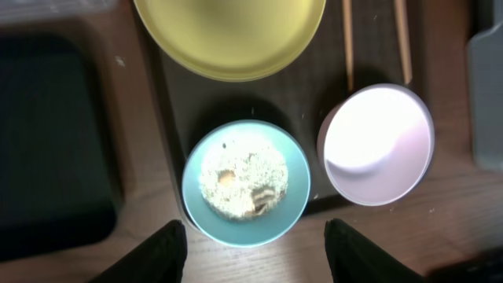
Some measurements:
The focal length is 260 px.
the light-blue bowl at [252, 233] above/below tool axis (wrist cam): 4.9 in down
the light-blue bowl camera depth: 10.2 in
